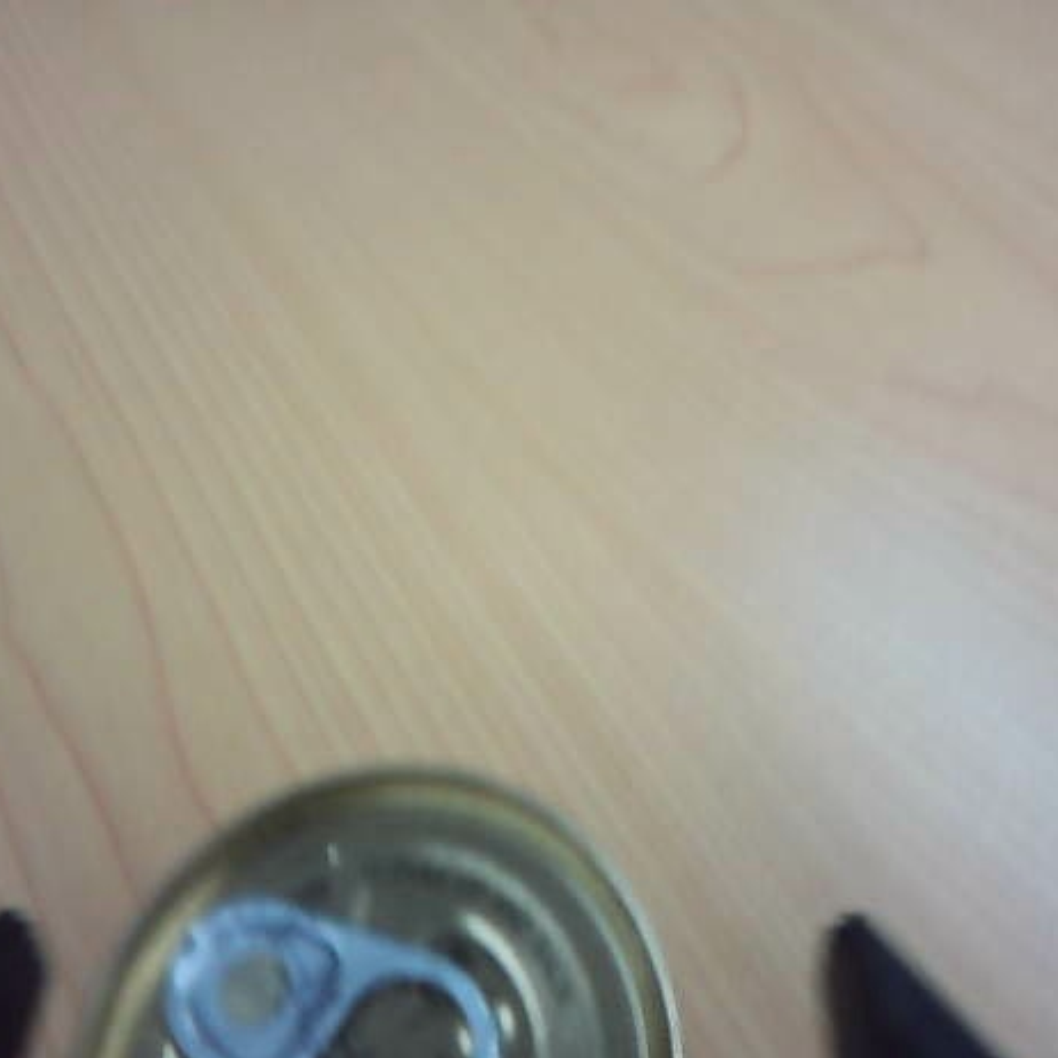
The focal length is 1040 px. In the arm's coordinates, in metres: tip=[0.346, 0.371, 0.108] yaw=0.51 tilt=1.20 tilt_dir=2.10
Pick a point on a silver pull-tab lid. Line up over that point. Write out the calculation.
Silver pull-tab lid: pixel (397, 965)
Where the gripper would land: (477, 1053)
Gap right in the image ≈ -0.011 m
Gap up in the image ≈ 0.009 m
Image right, in the arm's axes = (cos(yaw), sin(yaw)) = (cos(0.51), sin(0.51)) = (0.873, 0.488)
Image up, in the arm's axes = (-sin(yaw), cos(yaw)) = (-0.488, 0.873)
Move = gap right × image right + gap up × image up = -0.011 × (0.873, 0.488) + 0.009 × (-0.488, 0.873) = (-0.014, 0.002) m
Target = tip + move = (0.346, 0.371) + (-0.014, 0.002) = (0.332, 0.373) m
Length of the move = √((-0.014)² + 0.002²) = 0.014 m
Lined up before moving (within 0.02 m)? 0.014 < 0.02, so yes
